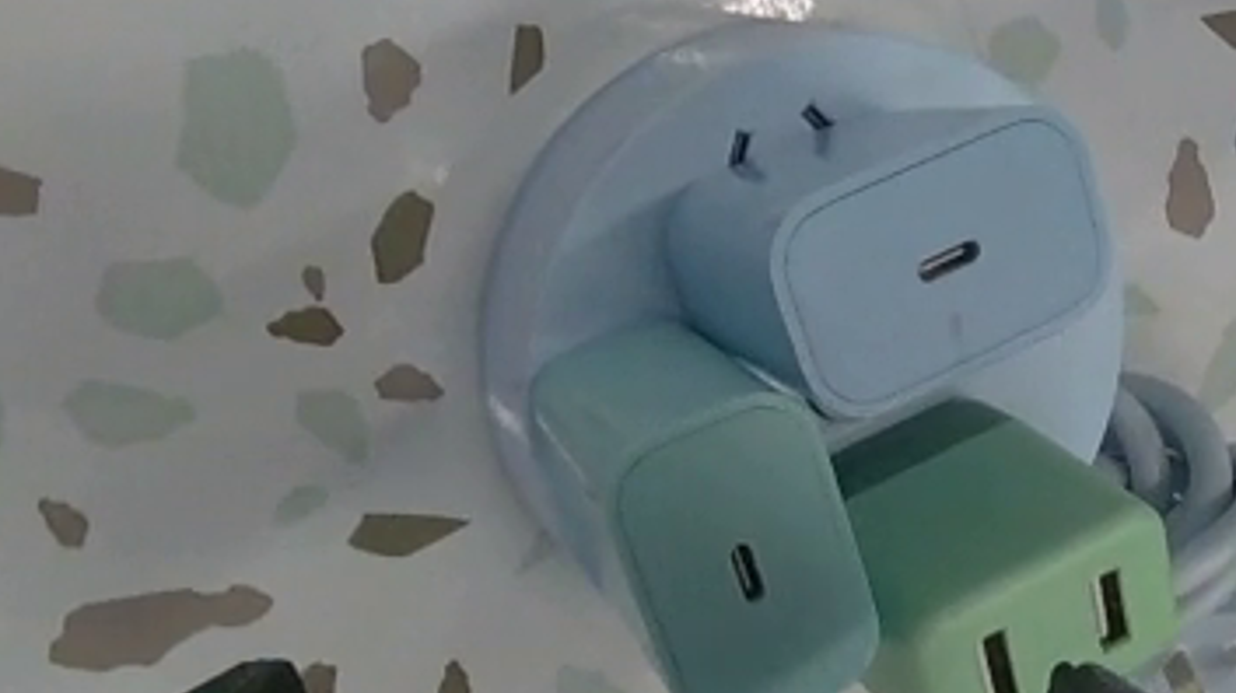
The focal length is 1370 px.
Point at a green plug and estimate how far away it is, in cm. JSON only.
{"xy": [1027, 610], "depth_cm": 17.4}
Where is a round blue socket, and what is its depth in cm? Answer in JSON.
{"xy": [523, 292], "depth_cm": 19.7}
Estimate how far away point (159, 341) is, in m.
0.19
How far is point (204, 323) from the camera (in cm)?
19.4
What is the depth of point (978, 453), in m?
0.20
